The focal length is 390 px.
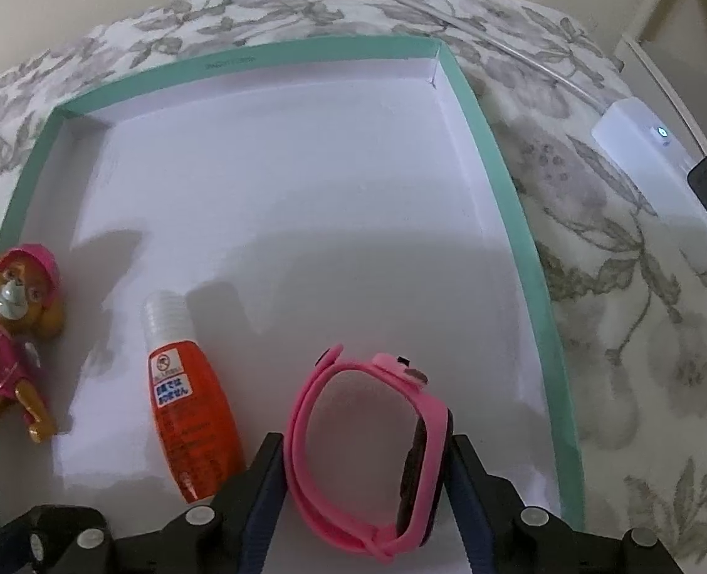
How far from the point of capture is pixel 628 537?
5.4 centimetres

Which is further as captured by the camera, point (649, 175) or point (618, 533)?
point (649, 175)

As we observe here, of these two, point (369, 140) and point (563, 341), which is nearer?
point (563, 341)

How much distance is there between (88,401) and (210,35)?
0.255 meters

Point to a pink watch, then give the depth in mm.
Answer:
[375,457], 120 mm

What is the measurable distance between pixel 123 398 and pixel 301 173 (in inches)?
4.74

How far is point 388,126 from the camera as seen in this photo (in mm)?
181

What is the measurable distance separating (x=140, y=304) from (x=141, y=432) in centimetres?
5.2

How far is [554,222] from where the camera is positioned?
0.166 meters

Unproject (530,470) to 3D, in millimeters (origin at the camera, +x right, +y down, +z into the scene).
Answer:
(65, 65, 118)

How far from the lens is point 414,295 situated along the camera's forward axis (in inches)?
5.69

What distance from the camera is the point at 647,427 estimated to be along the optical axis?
127mm

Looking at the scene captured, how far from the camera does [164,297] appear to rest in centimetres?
12.8

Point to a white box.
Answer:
(657, 163)

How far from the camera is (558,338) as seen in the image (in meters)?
0.112

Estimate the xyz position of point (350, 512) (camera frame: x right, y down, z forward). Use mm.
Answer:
(-1, 74, 112)

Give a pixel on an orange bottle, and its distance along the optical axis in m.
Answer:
(190, 413), 0.106 m

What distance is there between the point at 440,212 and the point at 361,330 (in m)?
0.063

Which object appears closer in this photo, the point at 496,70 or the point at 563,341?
the point at 563,341

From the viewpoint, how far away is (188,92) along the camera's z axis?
0.185 m
